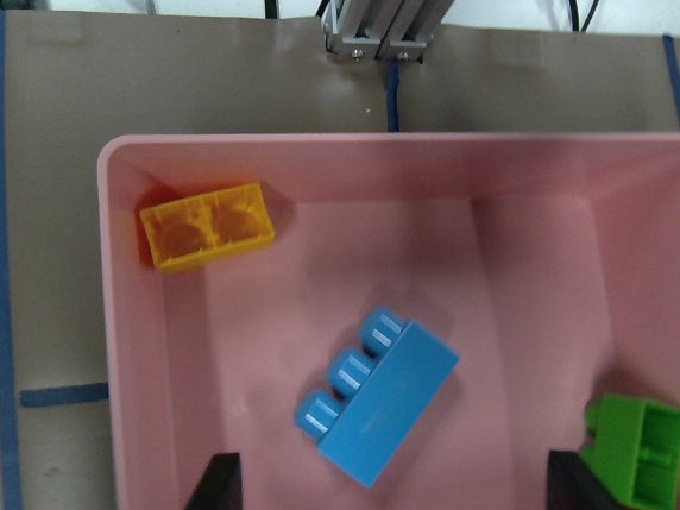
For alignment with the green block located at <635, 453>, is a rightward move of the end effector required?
yep

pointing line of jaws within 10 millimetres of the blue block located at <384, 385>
nope

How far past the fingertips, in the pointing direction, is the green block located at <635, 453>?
163 millimetres forward.

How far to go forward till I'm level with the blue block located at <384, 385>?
160 millimetres or so.

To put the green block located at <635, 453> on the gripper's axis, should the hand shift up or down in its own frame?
Go down.

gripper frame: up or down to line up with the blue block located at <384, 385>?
It's down in the gripper's frame.

